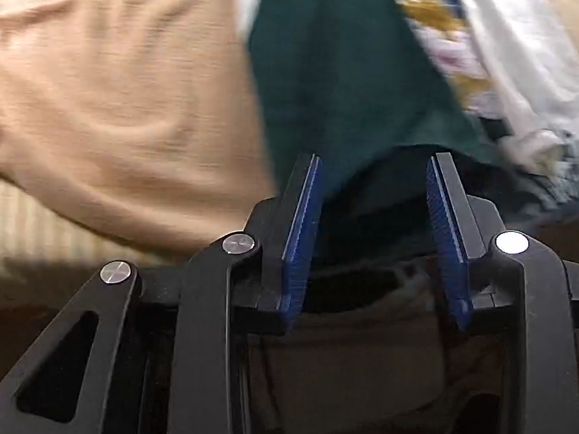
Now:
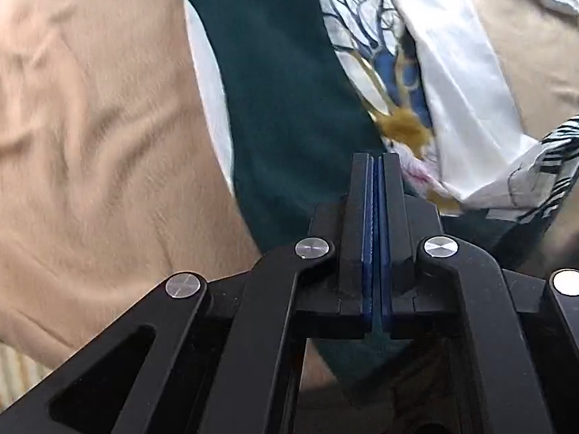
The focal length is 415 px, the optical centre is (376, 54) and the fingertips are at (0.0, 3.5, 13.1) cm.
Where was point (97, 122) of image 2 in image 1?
out of view
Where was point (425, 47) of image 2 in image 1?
out of view
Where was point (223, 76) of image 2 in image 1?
out of view
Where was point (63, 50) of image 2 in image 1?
out of view
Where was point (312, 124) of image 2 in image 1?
[340, 1]
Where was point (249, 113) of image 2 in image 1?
out of view
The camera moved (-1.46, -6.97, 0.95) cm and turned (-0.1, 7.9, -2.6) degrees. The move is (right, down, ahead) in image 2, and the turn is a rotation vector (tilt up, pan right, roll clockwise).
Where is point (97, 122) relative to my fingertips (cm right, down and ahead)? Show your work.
Match in image 1: out of view, so can't triangulate
Depth ~ 15.9 cm
Right of the camera ~ -13.0 cm
Down from the camera ~ 3.1 cm
Offset = (right, down, depth) - fingertips = (-13.0, 3.1, 15.9) - (0.0, 3.5, 13.1) = (-13.0, -0.4, 2.8) cm
Would the fingertips close on that exact spot? no
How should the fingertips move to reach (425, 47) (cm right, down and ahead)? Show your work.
Match in image 1: out of view, so can't triangulate
Depth ~ 30.8 cm
Right of the camera = (x - centre x) * depth / focal length = (425 - 376) * 30.8 / 415 = 3.6 cm
Down from the camera = (y - centre y) * depth / focal length = (47 - 54) * 30.8 / 415 = -0.5 cm
Offset = (right, down, depth) - fingertips = (3.6, -0.5, 30.8) - (0.0, 3.5, 13.1) = (3.6, -4.0, 17.7) cm
Would the fingertips close on that exact spot? no
